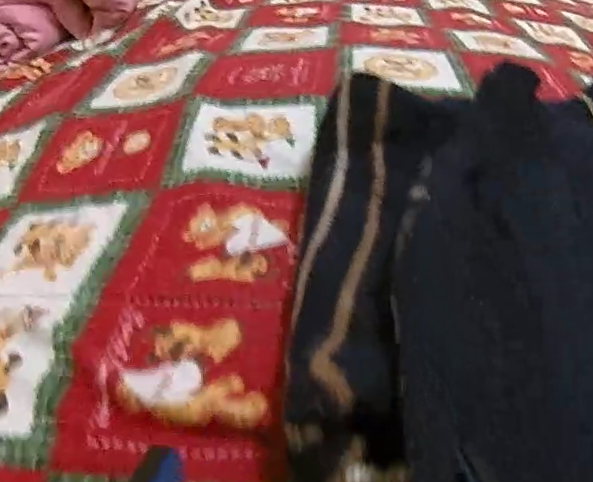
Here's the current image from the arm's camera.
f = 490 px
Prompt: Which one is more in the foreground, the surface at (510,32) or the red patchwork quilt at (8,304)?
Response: red patchwork quilt at (8,304)

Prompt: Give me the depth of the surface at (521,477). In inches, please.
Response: 4.0

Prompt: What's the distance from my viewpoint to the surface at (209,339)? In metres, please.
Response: 0.166

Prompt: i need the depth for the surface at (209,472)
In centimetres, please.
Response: 12.6

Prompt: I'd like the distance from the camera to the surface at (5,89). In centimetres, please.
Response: 40.1

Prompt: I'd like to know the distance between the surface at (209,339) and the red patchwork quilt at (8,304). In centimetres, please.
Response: 9.6

